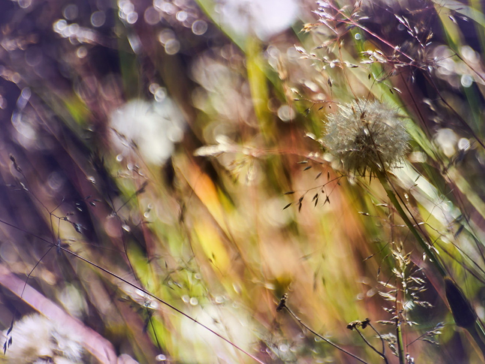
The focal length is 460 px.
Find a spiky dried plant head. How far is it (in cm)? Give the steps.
Pixel: (366, 136)
Edge pixels: (325, 129), (409, 143)
Size in the image = sqrt((409 - 325)^2 + (143 - 129)^2) = 85 px
Real size: about 3.5 cm
Distance from the camera = focal length * real size / size in the image = 460 * 3.5 / 85 = 18.9 cm
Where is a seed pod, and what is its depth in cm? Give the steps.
Pixel: (459, 304)
Edge pixels: (445, 277), (469, 326)
Size in the image = sqrt((469 - 445)^2 + (326 - 277)^2) = 55 px
Real size: about 2.1 cm
Distance from the camera = focal length * real size / size in the image = 460 * 2.1 / 55 = 17.6 cm
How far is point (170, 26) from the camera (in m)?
0.247
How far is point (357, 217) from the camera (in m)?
0.231
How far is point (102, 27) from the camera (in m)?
0.249
